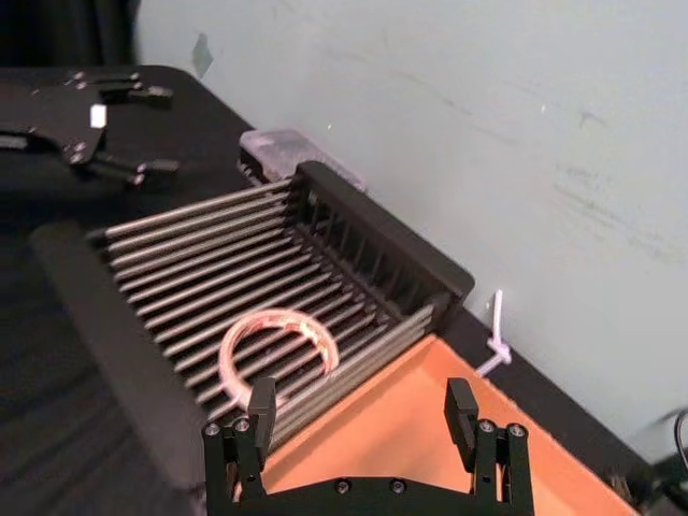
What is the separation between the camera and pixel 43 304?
0.347 metres

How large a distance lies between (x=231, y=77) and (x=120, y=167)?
45.0 cm

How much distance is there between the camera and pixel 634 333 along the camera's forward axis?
346 mm

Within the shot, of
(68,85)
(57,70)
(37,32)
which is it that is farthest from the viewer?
(37,32)

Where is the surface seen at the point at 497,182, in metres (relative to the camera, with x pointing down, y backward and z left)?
(-0.078, -0.398, -0.142)

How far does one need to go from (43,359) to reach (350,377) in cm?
23.0

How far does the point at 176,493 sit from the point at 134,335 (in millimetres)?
107

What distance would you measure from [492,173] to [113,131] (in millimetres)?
498

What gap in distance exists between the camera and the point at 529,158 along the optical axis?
1.211ft

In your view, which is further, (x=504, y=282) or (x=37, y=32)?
(x=37, y=32)

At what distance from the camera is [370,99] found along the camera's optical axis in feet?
1.598

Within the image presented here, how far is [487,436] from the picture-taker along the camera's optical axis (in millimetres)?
152

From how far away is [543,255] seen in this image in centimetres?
38.5

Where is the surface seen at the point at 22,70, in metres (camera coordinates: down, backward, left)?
(-0.300, -0.649, 0.501)

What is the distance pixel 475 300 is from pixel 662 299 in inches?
6.67

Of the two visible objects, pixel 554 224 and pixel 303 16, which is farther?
pixel 303 16

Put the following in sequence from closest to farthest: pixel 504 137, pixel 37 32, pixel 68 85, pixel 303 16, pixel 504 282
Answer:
pixel 68 85
pixel 504 137
pixel 504 282
pixel 303 16
pixel 37 32

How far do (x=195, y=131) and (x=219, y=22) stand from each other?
0.202m

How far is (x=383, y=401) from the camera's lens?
34.7 centimetres

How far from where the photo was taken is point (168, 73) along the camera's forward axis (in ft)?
2.523

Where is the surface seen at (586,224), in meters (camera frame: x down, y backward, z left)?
(-0.033, -0.349, -0.199)

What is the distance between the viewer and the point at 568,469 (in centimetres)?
30.6

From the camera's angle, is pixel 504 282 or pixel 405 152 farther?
pixel 405 152
